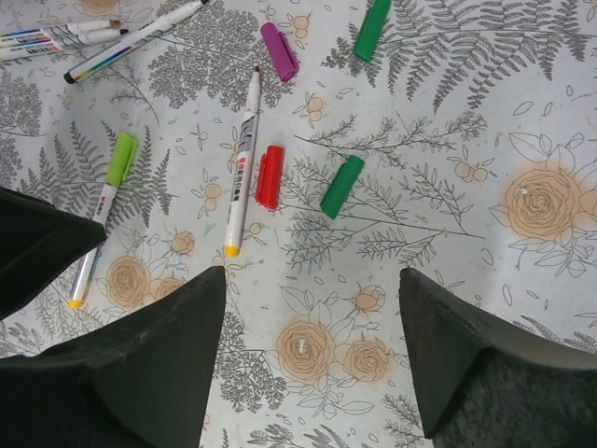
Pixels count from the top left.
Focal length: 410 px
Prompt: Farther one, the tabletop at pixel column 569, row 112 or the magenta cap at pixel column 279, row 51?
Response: The magenta cap.

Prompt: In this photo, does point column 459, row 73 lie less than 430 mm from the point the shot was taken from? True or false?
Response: True.

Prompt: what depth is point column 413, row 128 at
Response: 255 mm.

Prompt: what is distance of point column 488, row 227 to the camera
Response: 238 mm.

